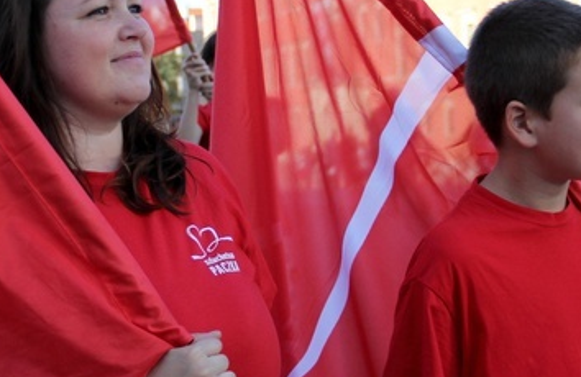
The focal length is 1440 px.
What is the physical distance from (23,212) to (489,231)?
2.86 ft

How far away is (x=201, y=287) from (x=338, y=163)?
96 cm

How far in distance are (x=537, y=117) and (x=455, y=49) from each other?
594 millimetres

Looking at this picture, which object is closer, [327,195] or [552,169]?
[552,169]

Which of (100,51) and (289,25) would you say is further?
(289,25)

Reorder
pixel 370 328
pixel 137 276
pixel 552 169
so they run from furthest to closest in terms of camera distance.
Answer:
1. pixel 370 328
2. pixel 552 169
3. pixel 137 276

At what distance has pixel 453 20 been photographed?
66913 millimetres

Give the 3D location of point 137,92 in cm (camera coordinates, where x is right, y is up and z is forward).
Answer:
(-26, 16, 243)

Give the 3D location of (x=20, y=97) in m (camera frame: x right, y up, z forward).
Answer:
(-0.46, 0.16, 2.47)

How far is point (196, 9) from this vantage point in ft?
241

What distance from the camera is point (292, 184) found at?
329 centimetres

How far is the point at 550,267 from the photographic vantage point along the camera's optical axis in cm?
265

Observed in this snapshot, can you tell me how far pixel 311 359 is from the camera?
3163mm

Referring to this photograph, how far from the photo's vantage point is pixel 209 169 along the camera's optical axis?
2642mm

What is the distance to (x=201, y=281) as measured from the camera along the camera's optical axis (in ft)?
7.89

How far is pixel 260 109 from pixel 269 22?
211 mm

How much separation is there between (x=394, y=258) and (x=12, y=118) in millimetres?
1200

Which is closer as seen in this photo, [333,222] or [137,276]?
[137,276]

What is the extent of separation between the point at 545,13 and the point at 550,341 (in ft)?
2.04

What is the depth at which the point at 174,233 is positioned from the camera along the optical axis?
95.9 inches

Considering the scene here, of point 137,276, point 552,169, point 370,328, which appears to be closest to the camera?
point 137,276

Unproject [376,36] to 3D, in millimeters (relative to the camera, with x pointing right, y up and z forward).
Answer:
(199, 351, 3332)

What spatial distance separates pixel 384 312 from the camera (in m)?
3.20
